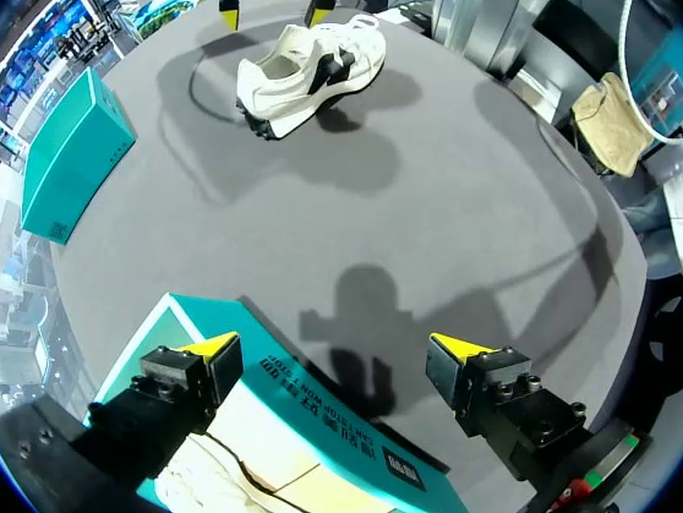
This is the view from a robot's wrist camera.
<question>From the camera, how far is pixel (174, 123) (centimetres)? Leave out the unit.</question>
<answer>36.3</answer>
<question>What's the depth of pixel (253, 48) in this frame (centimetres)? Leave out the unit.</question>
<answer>39.9</answer>
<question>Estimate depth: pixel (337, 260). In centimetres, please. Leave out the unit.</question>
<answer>30.6</answer>
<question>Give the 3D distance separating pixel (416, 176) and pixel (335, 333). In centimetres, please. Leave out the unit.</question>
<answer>22.5</answer>
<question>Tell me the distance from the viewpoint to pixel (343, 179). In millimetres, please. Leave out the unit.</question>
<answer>327</answer>
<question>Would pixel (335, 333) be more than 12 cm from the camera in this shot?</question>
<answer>yes</answer>
